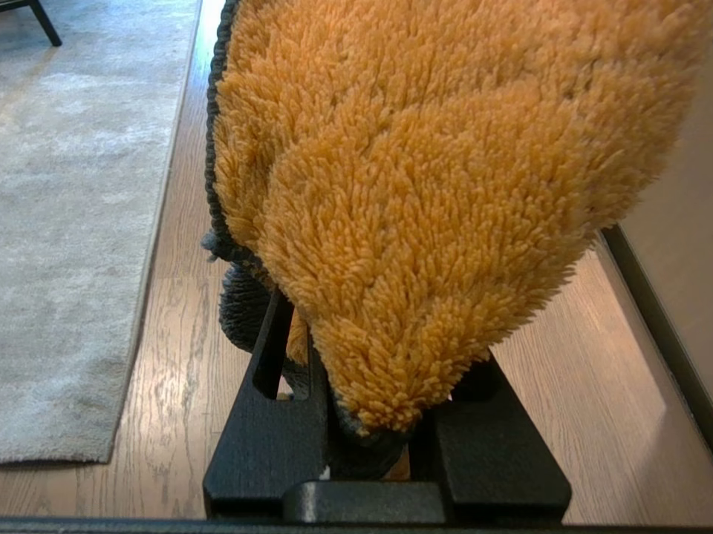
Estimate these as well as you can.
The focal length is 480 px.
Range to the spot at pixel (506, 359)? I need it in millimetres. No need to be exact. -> 809 mm.
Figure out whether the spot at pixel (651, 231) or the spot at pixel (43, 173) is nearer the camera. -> The spot at pixel (651, 231).
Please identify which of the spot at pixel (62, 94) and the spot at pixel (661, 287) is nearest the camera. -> The spot at pixel (661, 287).
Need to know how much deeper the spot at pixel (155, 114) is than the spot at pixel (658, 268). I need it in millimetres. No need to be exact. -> 344 mm.
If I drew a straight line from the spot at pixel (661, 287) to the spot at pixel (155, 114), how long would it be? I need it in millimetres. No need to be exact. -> 1112 mm.
